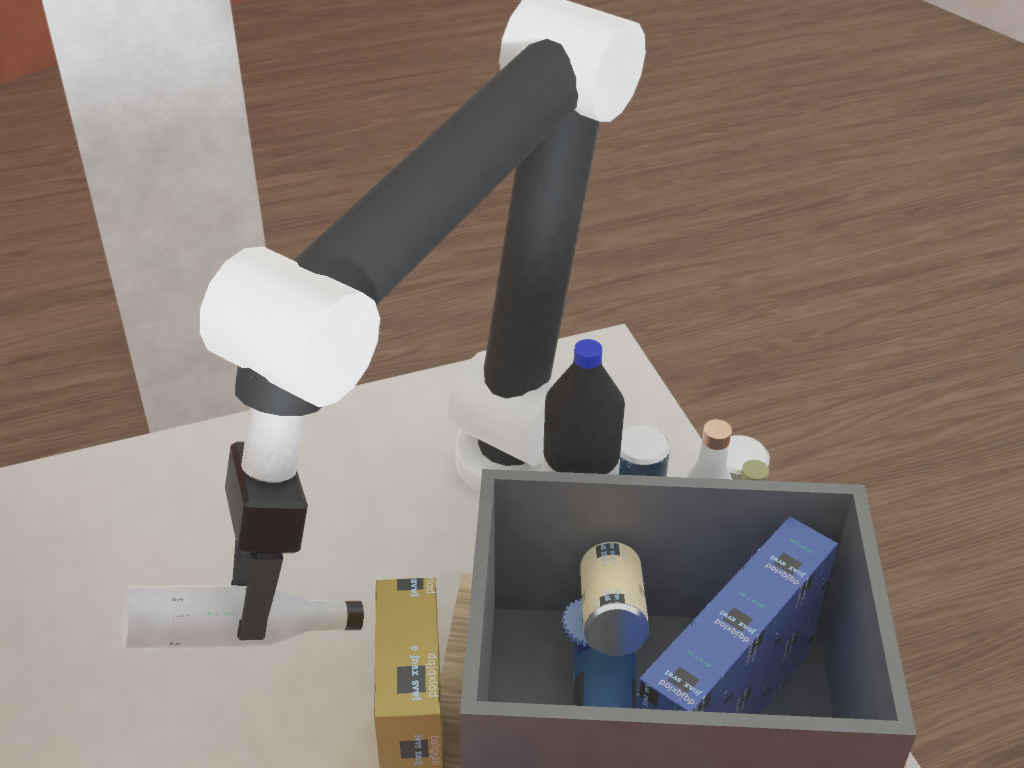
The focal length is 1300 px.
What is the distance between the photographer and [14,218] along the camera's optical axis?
3119mm

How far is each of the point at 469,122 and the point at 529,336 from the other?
32.9 cm

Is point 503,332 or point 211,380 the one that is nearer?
point 503,332

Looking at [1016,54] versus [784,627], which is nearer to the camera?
[784,627]

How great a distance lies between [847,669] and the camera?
1.345m

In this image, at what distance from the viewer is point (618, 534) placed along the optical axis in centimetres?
141.0

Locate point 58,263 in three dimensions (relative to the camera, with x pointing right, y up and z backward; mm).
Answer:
(-1041, 276, -2990)

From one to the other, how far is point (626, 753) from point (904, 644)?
1.189 meters

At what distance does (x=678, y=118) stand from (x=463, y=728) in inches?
101.63

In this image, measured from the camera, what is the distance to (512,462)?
1632 millimetres

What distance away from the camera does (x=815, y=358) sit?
9.082 feet

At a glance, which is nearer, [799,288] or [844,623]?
[844,623]

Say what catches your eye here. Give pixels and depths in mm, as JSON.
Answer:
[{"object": "bottle", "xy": [222, 616], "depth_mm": 1255}, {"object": "box", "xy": [407, 674], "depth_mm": 1189}]

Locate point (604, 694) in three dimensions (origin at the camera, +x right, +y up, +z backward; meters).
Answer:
(0.095, -0.320, -1.344)

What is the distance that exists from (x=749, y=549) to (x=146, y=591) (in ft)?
2.072

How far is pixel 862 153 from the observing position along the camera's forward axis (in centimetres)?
336.7

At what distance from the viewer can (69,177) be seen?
3.251m

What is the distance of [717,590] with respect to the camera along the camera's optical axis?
1466mm
